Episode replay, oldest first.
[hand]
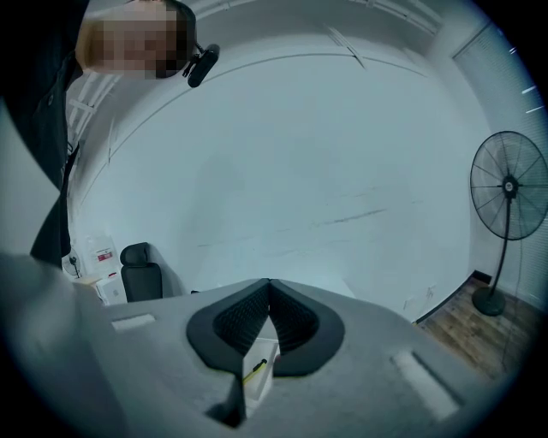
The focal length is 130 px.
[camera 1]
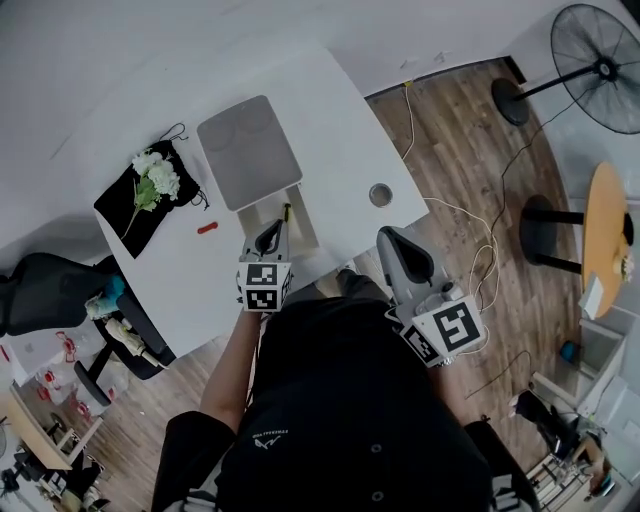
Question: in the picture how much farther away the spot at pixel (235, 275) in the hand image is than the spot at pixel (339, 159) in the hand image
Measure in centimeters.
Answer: Around 10.0 cm deeper.

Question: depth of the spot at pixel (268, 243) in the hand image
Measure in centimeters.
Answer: The camera is 61.8 cm from the spot at pixel (268, 243) in the hand image.

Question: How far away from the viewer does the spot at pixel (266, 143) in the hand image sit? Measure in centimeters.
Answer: It's 58.6 cm away.

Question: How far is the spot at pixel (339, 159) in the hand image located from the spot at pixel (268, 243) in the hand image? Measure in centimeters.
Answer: About 53.3 cm.

